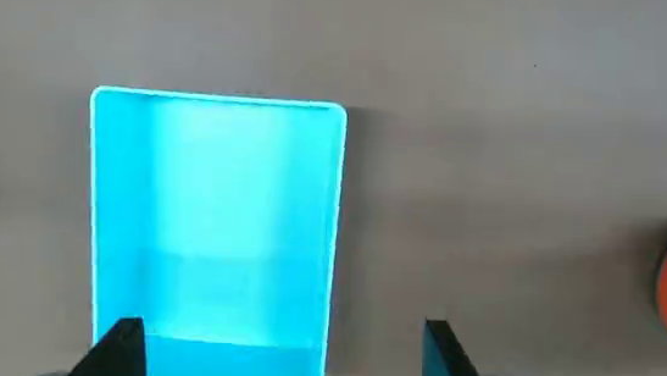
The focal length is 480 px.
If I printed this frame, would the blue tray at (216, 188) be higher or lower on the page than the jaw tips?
Higher

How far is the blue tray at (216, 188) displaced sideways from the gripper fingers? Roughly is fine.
Left: 11 centimetres

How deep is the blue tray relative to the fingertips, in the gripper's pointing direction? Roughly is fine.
Approx. 40 centimetres

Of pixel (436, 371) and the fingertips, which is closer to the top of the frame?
The fingertips

